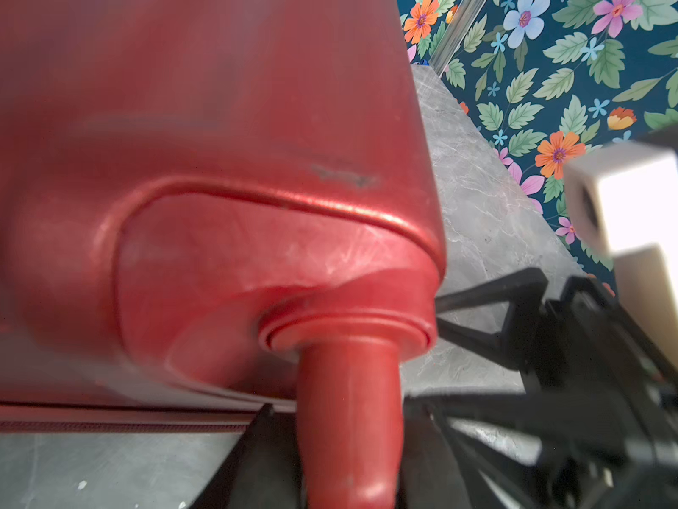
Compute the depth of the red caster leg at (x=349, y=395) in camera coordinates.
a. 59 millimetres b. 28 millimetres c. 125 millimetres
a. 59 millimetres
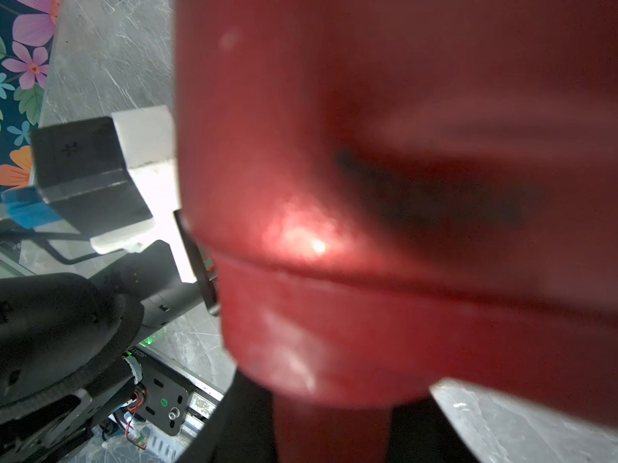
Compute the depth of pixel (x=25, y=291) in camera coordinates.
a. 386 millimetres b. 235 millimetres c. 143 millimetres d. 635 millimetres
c. 143 millimetres
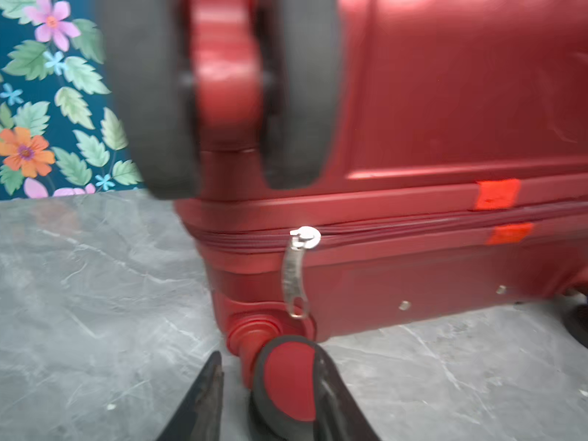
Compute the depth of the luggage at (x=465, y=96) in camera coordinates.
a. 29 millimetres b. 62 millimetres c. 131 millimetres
c. 131 millimetres
